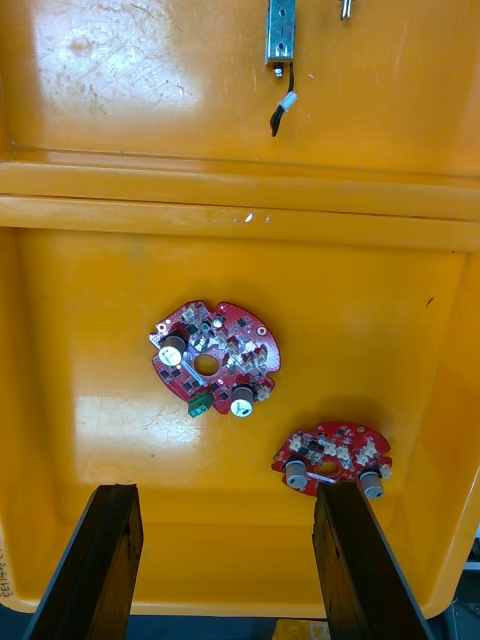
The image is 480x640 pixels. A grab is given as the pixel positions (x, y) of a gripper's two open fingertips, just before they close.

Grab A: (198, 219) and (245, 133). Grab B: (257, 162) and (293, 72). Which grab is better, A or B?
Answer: B

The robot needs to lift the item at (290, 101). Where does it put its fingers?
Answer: [[251, 106], [297, 131]]

